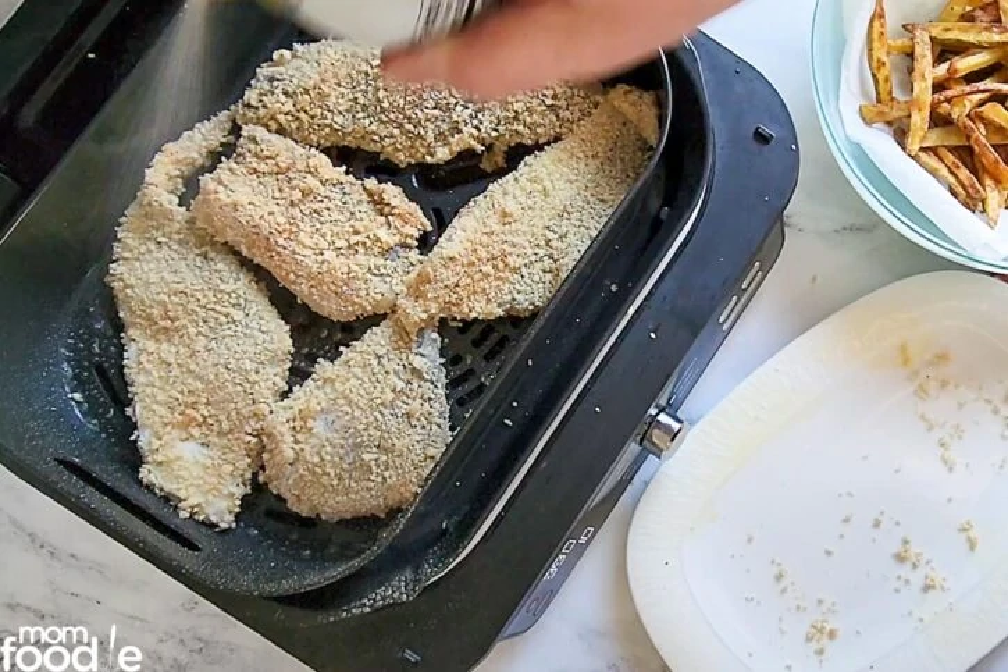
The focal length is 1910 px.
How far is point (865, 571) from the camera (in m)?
0.96
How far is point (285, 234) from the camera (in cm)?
91.6
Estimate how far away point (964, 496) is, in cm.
96.1
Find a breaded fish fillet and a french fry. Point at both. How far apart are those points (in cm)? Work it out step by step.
Breaded fish fillet: at (195, 341), depth ≈ 91.0 cm
French fry: at (921, 91), depth ≈ 93.3 cm
Gap across the image ≈ 37.1 cm
Depth gap = 93.3 − 91.0 = 2.3 cm
Total distance = √(gap across the image² + depth gap²) = √(37.1² + 2.3²) = 37.2 cm
